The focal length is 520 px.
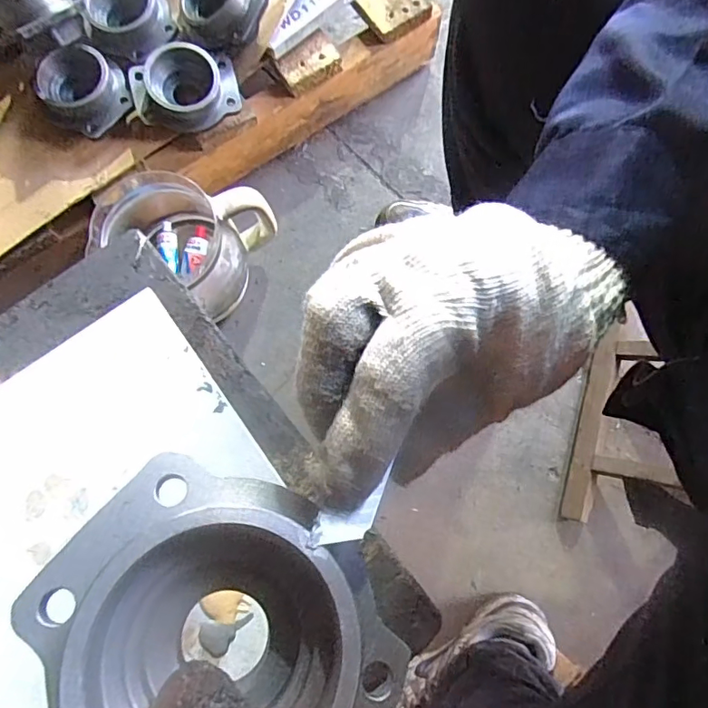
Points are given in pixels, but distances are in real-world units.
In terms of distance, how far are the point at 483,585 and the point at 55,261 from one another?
68.5 centimetres

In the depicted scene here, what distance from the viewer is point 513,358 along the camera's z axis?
6.97 inches

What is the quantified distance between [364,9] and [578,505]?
0.726 m

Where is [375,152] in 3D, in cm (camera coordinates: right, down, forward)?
(3.3, -30.5, 79.3)

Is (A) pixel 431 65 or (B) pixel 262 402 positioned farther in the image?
(A) pixel 431 65

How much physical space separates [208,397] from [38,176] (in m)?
0.417

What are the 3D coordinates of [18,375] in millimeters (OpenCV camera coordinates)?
(-277, 18, 433)

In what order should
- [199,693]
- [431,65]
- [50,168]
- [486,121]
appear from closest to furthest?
[199,693]
[486,121]
[50,168]
[431,65]

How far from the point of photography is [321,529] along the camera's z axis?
17.1 cm

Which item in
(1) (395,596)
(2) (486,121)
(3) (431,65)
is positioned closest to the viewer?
(2) (486,121)

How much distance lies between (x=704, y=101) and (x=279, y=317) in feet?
1.938

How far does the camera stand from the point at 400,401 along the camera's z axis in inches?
6.26

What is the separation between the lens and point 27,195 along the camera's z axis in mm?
629

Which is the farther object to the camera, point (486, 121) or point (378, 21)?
point (378, 21)

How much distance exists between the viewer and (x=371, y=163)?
31.12 inches

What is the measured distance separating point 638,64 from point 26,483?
0.480 m

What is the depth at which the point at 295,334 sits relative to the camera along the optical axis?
2.425 feet

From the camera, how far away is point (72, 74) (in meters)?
0.619

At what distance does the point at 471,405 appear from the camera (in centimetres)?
18.6

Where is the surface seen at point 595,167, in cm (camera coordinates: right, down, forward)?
(9.4, -7.2, 20.3)

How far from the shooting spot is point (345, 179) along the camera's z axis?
0.780 m

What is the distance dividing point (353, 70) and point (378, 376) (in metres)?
0.694

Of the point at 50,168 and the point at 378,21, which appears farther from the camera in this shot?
the point at 378,21
